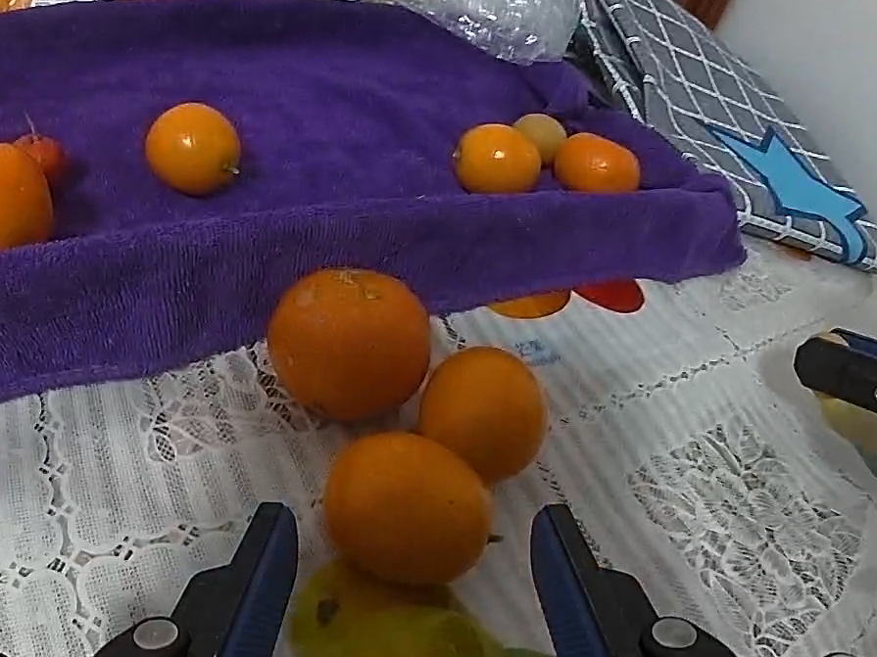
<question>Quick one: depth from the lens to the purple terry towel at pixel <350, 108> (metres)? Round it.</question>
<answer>0.27</answer>
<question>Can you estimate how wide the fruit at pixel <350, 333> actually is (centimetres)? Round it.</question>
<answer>4</answer>
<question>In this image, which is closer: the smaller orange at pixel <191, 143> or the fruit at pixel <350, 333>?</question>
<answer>fruit</answer>
